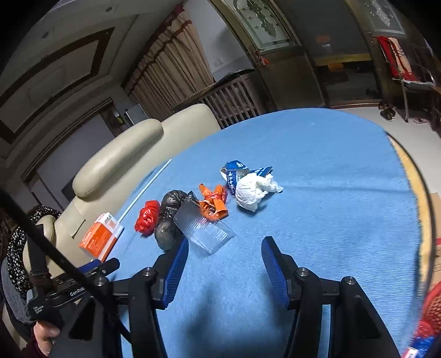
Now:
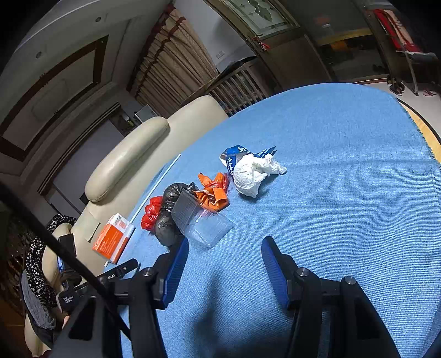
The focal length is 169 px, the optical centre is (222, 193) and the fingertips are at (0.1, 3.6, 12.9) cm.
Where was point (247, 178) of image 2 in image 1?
[250, 194]
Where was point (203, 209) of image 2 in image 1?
[204, 218]
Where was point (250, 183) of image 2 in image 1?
[252, 199]
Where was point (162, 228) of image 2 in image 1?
[165, 233]
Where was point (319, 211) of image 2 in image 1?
[310, 227]
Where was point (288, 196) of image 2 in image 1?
[284, 212]
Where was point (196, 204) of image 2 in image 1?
[200, 213]
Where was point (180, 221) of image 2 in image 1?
[183, 227]
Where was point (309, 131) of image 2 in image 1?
[303, 155]
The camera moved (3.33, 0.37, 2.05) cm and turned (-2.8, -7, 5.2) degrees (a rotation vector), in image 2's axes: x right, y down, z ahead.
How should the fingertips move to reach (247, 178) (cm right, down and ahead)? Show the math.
Match in image 1: (250, 194)
Lens distortion: small
Corrected for the turn = (250, 194) rotated by (2.8, 7, -5.2) degrees = (271, 182)
Disparity in x = 271 − 247 = 24 px
Pixels from centre = 271 − 222 = 49 px
Depth = (focal length × move right − pixels from centre × move ahead) ÷ disparity = (169 × 3.33 − 49 × 2.05) ÷ 24 = (562.77 − 100.45) ÷ 24 = 462.32 ÷ 24 = 19.3 cm
Right of the camera = (x − centre x) × depth ÷ focal length = (247 − 222) × 19.3 ÷ 169 = 2.9 cm
Down from the camera = (y − centre y) × depth ÷ focal length = (178 − 193) × 19.3 ÷ 169 = -1.7 cm
Offset = (right, down, depth) − fingertips = (2.9, -1.7, 19.3) − (0.1, 3.6, 12.9) = (2.8, -5.3, 6.4) cm
Between the fingers? no
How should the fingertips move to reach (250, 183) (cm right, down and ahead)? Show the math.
Match in image 1: (252, 199)
Lens distortion: small
Corrected for the turn = (252, 199) rotated by (2.8, 7, -5.2) degrees = (274, 187)
Disparity in x = 274 − 250 = 24 px
Pixels from centre = 274 − 222 = 52 px
Depth = (focal length × move right − pixels from centre × move ahead) ÷ disparity = (169 × 3.33 − 52 × 2.05) ÷ 24 = (562.77 − 106.6) ÷ 24 = 456.17 ÷ 24 = 19.0 cm
Right of the camera = (x − centre x) × depth ÷ focal length = (250 − 222) × 19.0 ÷ 169 = 3.1 cm
Down from the camera = (y − centre y) × depth ÷ focal length = (183 − 193) × 19.0 ÷ 169 = -1.1 cm
Offset = (right, down, depth) − fingertips = (3.1, -1.1, 19.0) − (0.1, 3.6, 12.9) = (3.0, -4.7, 6.1) cm
Between the fingers? no
